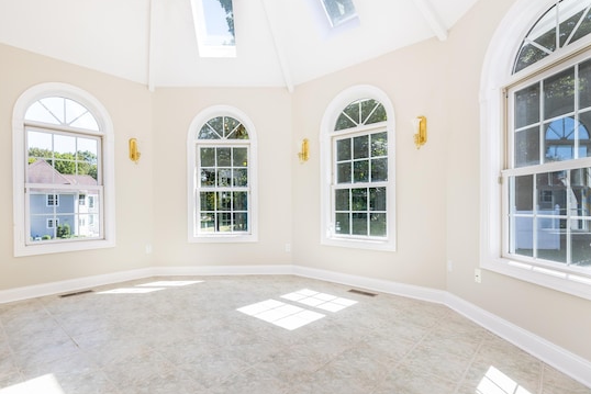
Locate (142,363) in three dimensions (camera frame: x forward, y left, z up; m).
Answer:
(2.06, 1.06, -1.15)

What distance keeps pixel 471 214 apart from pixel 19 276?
5041mm

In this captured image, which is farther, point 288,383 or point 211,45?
point 211,45

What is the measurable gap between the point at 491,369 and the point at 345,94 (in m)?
3.45

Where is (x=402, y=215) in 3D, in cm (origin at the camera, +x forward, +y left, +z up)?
(375, -128, -23)

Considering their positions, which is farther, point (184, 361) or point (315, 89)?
point (315, 89)

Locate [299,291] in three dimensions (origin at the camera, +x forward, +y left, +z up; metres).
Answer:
(3.85, -0.04, -1.19)

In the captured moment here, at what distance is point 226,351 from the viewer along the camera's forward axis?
2254 millimetres

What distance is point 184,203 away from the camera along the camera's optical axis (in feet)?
15.5

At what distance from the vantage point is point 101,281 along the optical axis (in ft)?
13.7

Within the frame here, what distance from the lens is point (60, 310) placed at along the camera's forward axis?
316cm

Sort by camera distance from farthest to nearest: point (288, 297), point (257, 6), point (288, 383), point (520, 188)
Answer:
point (257, 6) → point (288, 297) → point (520, 188) → point (288, 383)

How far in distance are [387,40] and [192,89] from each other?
9.30 feet

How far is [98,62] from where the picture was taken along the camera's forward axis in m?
4.18

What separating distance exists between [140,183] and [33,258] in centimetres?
158

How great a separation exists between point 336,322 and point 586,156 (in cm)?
224

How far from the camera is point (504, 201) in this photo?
9.23ft

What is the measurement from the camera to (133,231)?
4.53 meters

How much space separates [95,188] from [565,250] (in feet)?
16.9

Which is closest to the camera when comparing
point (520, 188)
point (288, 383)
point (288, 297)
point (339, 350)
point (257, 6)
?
point (288, 383)

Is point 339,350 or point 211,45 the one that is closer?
point 339,350

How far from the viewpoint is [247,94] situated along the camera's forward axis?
482cm

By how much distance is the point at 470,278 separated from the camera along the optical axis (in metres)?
3.04
